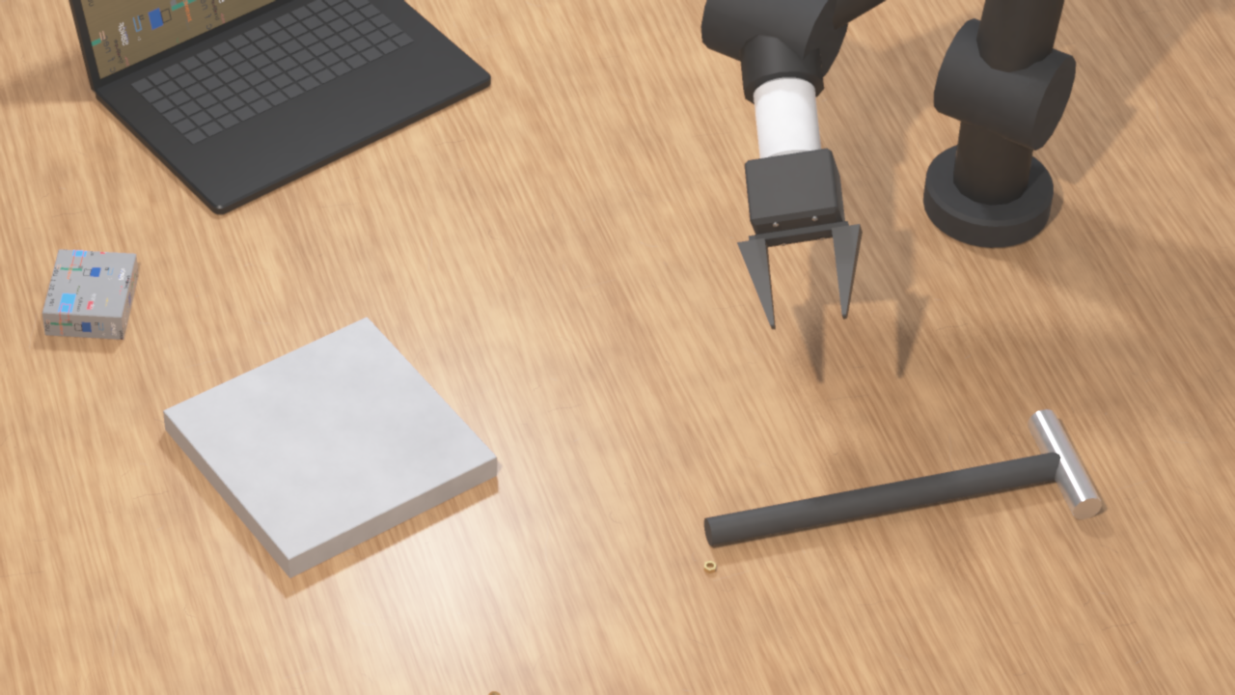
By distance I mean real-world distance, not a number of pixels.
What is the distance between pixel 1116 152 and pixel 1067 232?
132 millimetres

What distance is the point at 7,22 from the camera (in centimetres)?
320.5

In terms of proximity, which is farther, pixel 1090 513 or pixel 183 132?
pixel 183 132

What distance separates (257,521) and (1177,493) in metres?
0.805

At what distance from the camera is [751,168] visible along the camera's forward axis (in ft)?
8.954

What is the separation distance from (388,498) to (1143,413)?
68.8 cm

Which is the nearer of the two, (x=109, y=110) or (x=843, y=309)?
(x=843, y=309)

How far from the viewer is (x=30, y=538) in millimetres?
2717

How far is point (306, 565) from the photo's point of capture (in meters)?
2.695

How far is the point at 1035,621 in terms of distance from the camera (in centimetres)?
268.5

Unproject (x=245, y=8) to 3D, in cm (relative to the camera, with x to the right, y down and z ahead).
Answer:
(-37.4, -34.1, 319.2)

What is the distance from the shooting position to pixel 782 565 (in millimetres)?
2721

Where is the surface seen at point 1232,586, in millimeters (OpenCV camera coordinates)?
(527, 204, 2720)

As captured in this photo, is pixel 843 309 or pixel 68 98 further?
pixel 68 98

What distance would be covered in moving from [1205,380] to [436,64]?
0.825 meters

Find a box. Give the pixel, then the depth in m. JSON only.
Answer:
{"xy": [91, 294], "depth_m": 2.888}

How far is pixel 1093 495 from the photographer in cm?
275.6

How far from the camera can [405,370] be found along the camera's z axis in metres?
2.838

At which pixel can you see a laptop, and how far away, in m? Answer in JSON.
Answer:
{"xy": [265, 83], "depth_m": 3.131}
